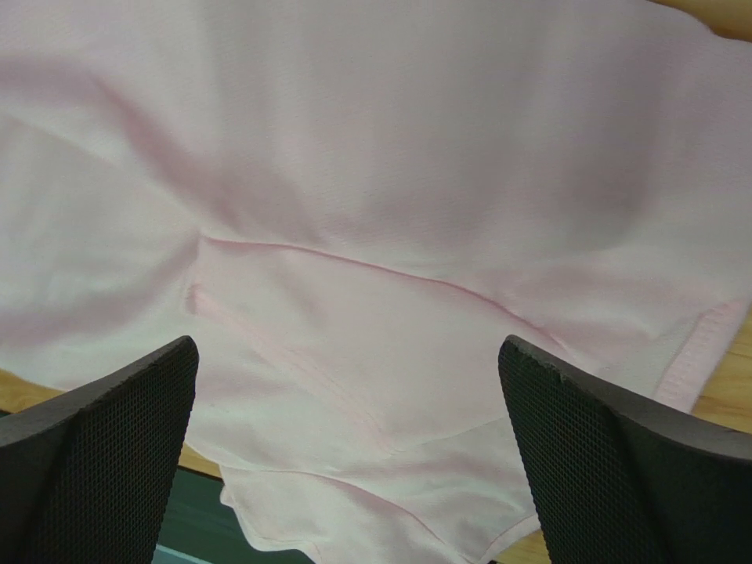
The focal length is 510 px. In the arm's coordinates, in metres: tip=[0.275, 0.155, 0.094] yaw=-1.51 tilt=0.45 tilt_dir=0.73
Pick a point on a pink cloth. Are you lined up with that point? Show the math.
Pink cloth: pixel (340, 185)
Going straight down, the gripper lands at: (408, 228)
Error right in the picture ≈ -0.030 m
Error up in the picture ≈ 0.017 m
Picture right, in the arm's axes = (cos(yaw), sin(yaw)) = (cos(-1.51), sin(-1.51)) = (0.061, -0.998)
Picture up, in the arm's axes = (-sin(yaw), cos(yaw)) = (0.998, 0.061)
Move = error right × picture right + error up × picture up = -0.030 × (0.061, -0.998) + 0.017 × (0.998, 0.061) = (0.015, 0.031) m
New position = tip + move = (0.275, 0.155) + (0.015, 0.031) = (0.290, 0.186) m
Length of the move = √(0.015² + 0.031²) = 0.034 m
Lined up (within 0.02 m)? 0.034 ≥ 0.02, so no
